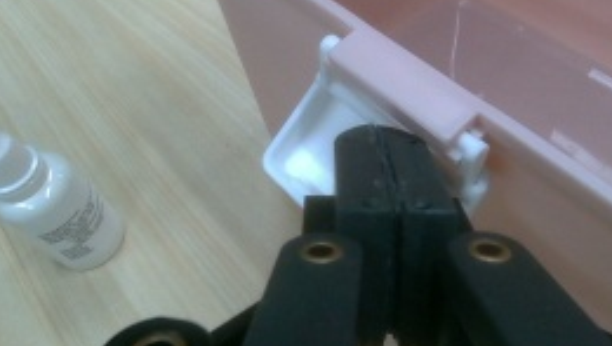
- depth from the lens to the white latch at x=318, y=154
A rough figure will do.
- 11 cm
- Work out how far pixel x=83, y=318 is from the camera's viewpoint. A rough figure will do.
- 22 cm
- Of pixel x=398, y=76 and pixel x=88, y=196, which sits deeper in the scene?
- pixel x=88, y=196
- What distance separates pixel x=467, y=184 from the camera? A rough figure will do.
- 8 cm
